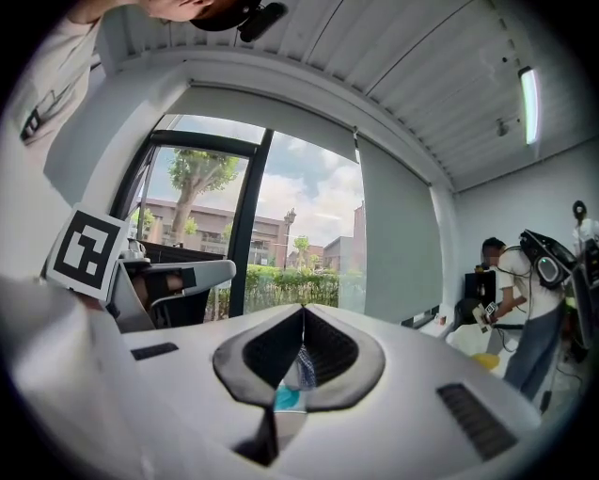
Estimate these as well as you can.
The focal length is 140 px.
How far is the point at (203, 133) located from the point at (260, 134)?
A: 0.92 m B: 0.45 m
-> B
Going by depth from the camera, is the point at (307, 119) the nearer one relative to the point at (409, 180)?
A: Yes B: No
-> A
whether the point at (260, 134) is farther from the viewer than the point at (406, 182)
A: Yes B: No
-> B
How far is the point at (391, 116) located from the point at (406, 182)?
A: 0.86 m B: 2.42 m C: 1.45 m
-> A
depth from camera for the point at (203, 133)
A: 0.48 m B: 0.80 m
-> B
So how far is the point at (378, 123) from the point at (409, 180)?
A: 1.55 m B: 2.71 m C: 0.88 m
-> C
